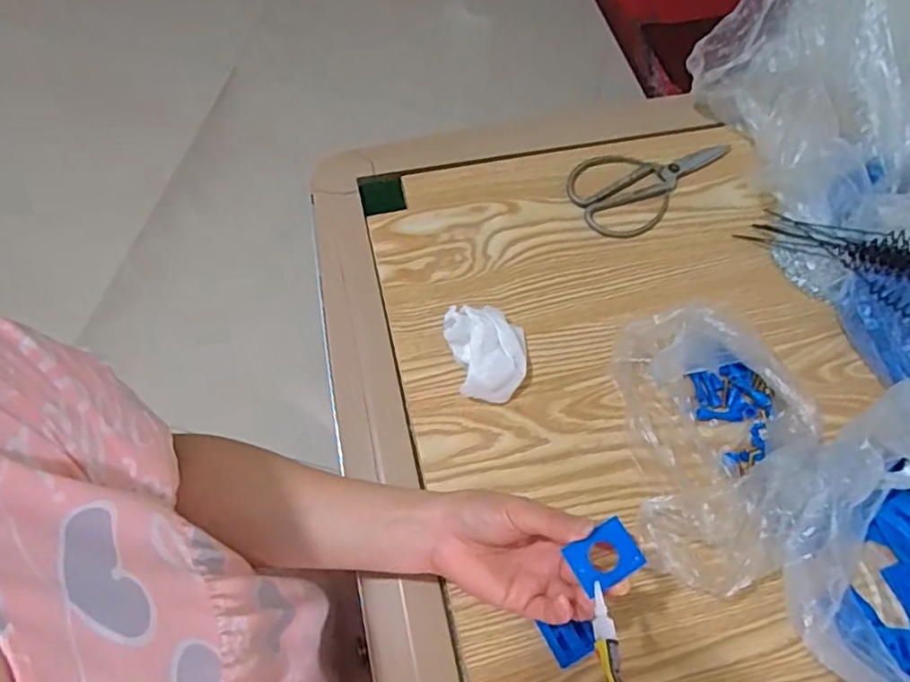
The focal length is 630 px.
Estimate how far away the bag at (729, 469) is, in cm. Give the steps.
Edges: (683, 306), (731, 595)
True size: about 22.6 cm
Size in the image = sqrt((731 - 683)^2 + (595 - 306)^2) = 293 px
Distance from the camera = focal length * true size / size in the image = 630 * 22.6 / 293 = 48.6 cm
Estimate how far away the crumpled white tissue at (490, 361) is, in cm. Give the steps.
Edges: (486, 305), (486, 402)
True size: about 7.9 cm
Size in the image = 402 - 305 = 97 px
Distance from the camera = focal length * true size / size in the image = 630 * 7.9 / 97 = 51.3 cm
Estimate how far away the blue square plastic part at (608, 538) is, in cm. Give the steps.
Edges: (574, 575), (633, 537)
True size: about 4.2 cm
Size in the image = sqrt((633 - 574)^2 + (575 - 537)^2) = 70 px
Distance from the camera = focal length * true size / size in the image = 630 * 4.2 / 70 = 37.8 cm
